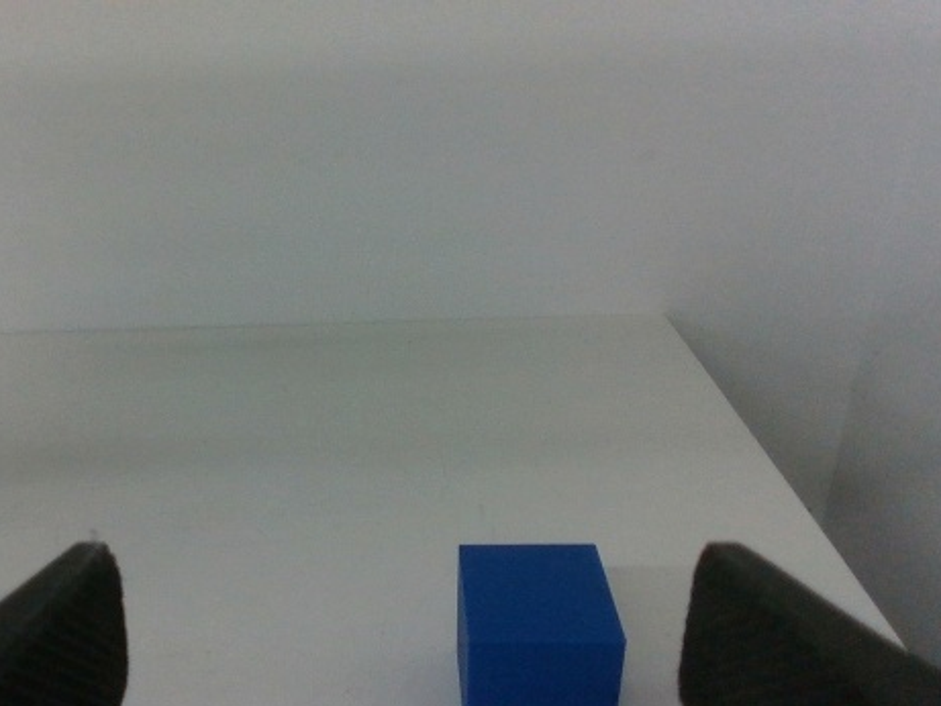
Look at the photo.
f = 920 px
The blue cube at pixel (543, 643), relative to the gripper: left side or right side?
Right, I think.
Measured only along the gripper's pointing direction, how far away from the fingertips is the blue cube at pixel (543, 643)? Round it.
6 inches along the approach axis.
